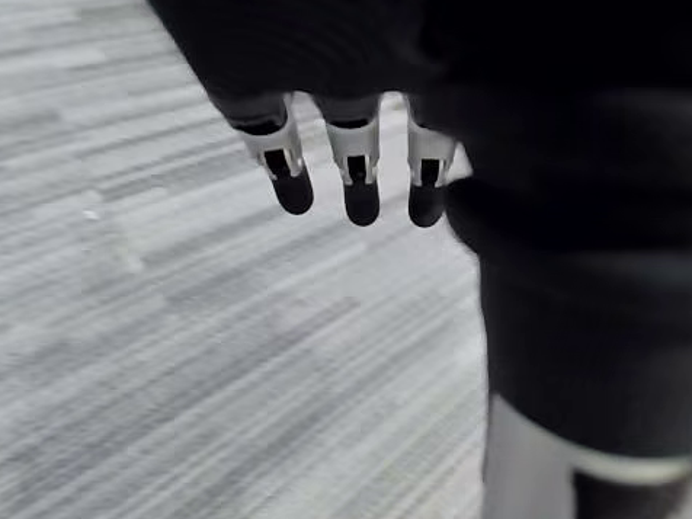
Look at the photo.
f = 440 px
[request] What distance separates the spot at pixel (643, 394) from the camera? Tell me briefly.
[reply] I'd say 59 mm.
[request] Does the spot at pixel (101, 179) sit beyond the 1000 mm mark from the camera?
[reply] nope
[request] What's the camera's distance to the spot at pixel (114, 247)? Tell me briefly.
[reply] Roughly 492 mm from the viewpoint.
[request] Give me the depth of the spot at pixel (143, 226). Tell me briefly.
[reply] Estimated at 514 mm.
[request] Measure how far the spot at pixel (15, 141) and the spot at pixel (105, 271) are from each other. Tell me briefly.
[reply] Roughly 193 mm in a straight line.
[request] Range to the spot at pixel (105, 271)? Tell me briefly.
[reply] Around 477 mm.
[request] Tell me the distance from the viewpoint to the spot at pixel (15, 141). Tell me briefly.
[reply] It's about 528 mm away.
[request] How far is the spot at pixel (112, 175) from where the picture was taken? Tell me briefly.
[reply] I'd estimate 538 mm.
